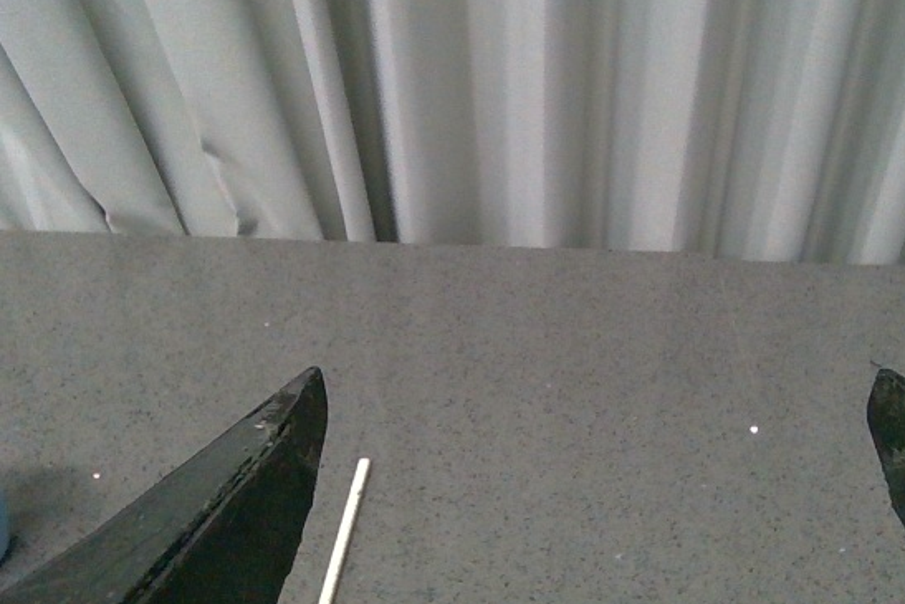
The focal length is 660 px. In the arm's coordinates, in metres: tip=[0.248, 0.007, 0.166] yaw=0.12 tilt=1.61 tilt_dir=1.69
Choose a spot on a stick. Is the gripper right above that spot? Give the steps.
Stick: pixel (339, 551)
Where the gripper would land: below the image
Offset right in the image ~ -0.129 m
Offset up in the image ~ 0.176 m
Image right, in the arm's axes = (cos(yaw), sin(yaw)) = (cos(0.12), sin(0.12)) = (0.993, 0.120)
Image up, in the arm's axes = (-sin(yaw), cos(yaw)) = (-0.120, 0.993)
Move = offset right * image right + offset up * image up = -0.129 * (0.993, 0.120) + 0.176 * (-0.120, 0.993) = (-0.149, 0.159) m
Goal = tip + move = (0.248, 0.007) + (-0.149, 0.159) = (0.099, 0.166) m
Length of the move = sqrt((-0.149)**2 + 0.159**2) = 0.218 m
Lined up (within 0.02 m)? 0.218 >= 0.02, so no
